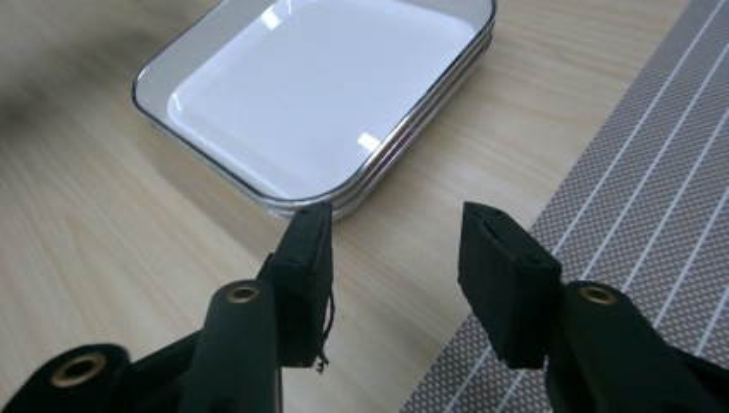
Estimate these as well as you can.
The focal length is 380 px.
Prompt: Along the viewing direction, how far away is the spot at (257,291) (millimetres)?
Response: around 68 millimetres

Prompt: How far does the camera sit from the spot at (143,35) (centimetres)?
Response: around 27.5 centimetres

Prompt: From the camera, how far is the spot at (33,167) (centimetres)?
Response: around 22.5 centimetres

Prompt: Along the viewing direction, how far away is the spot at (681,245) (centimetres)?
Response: around 13.7 centimetres

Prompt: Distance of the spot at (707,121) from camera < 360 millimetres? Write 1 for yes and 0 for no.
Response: 1

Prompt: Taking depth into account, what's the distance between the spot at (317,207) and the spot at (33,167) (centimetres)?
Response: around 22.9 centimetres

